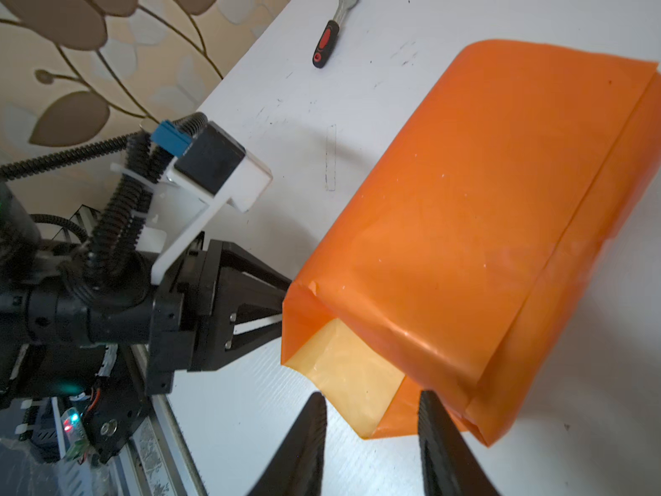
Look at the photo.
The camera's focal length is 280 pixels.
<question>Gripper-to-small ratchet wrench at pixel (327, 41) alignment offset, please. (Unit: cm)</question>
<answer>left: 5.6 and up: 14.8</answer>
